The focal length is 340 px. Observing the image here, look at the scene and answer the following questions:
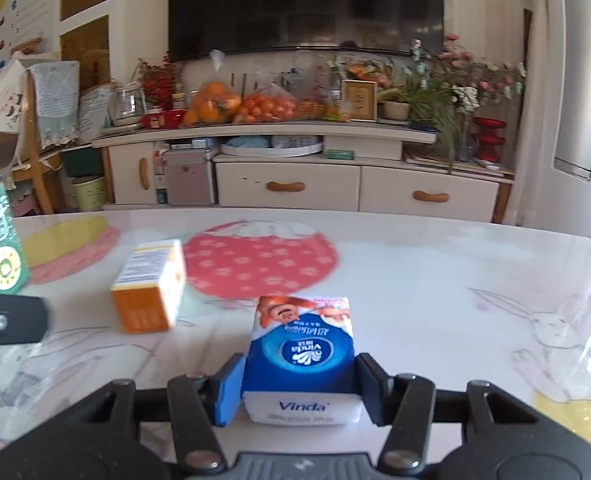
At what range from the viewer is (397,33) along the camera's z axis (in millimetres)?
1130

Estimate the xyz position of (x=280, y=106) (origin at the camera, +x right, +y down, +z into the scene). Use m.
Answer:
(-0.055, -0.480, 1.137)

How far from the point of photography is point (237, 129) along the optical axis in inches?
45.21

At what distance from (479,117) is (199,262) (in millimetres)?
1318

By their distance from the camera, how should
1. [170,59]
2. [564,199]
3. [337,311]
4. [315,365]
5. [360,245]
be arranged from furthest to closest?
[170,59]
[564,199]
[360,245]
[337,311]
[315,365]

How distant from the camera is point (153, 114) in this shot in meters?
1.22

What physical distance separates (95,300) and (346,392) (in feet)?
0.72

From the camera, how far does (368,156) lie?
117.6cm

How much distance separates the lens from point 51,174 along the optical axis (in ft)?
4.67

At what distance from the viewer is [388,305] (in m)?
0.23

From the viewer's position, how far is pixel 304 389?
0.358 feet

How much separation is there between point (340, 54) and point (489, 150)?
0.73 m

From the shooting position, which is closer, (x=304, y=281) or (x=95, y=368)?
(x=95, y=368)

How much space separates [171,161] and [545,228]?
1458 mm

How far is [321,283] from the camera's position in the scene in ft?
0.82

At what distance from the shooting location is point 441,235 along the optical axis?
1.052ft

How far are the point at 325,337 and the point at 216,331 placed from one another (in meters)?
0.10

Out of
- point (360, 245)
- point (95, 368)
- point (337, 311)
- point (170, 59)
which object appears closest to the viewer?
point (337, 311)

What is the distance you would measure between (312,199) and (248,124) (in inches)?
14.07

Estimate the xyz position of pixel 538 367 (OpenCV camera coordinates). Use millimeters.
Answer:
(156, 76, 161)

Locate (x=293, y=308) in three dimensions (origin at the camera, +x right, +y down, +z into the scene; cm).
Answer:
(-0.1, 2.9, 14.0)

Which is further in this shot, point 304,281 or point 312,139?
point 312,139

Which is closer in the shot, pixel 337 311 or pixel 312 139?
pixel 337 311
